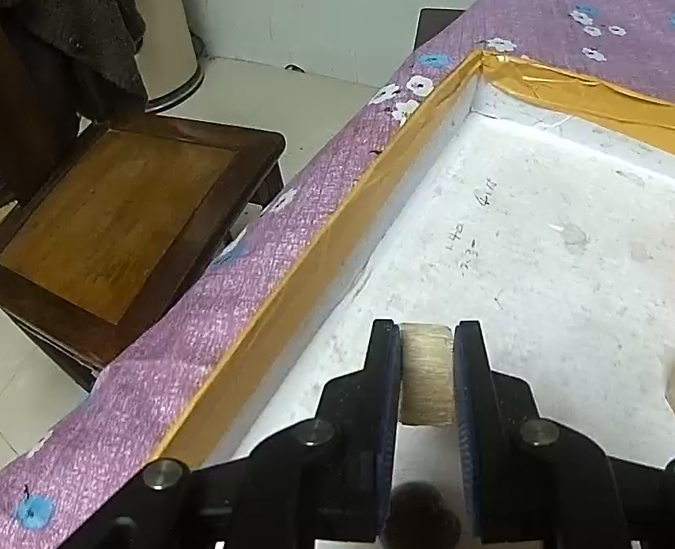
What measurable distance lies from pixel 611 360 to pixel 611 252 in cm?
5.6

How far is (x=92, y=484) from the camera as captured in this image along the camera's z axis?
155 mm

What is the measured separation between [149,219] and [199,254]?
0.344 feet

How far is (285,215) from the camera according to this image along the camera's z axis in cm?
23.0

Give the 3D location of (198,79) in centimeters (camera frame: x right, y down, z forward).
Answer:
(-54.4, -70.5, 174.9)

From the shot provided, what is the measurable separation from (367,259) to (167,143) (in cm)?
63.9

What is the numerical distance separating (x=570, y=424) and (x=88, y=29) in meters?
0.825

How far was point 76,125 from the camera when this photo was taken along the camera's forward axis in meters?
0.779

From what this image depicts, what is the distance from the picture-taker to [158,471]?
79mm

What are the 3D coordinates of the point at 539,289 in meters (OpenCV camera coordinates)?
(0.083, 0.007, 0.197)

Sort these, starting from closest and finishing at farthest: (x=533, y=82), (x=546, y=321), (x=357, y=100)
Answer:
(x=546, y=321) → (x=533, y=82) → (x=357, y=100)

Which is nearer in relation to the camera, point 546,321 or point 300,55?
point 546,321

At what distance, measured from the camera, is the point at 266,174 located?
2.326ft

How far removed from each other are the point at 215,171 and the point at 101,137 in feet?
0.871

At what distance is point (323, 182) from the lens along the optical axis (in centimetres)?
24.1

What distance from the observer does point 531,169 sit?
238 mm

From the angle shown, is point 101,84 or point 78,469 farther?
point 101,84

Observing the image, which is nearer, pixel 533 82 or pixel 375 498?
pixel 375 498

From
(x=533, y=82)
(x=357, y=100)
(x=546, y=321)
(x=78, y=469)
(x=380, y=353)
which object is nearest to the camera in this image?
(x=380, y=353)

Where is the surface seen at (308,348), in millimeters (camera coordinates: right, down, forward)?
(-11, 28, 190)

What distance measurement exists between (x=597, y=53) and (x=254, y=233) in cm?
29.2

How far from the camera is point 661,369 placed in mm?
167

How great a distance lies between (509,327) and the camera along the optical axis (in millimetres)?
187
